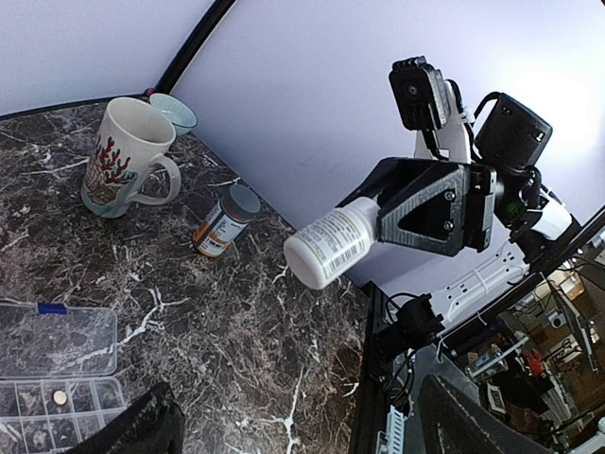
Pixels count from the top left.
Input: farther from camera: the spot at pixel (466, 203) than the spot at pixel (97, 317)? Reply YES or NO.
Output: NO
Input: the depth at the spot at pixel (29, 197)? Answer in inches. Tell me briefly.
Output: Roughly 12.1 in from the viewpoint.
Input: In the actual world, the spot at pixel (289, 105) is how far from the spot at pixel (29, 197)? Answer in inches. Tell me briefly.
Output: Somewhere around 21.7 in.
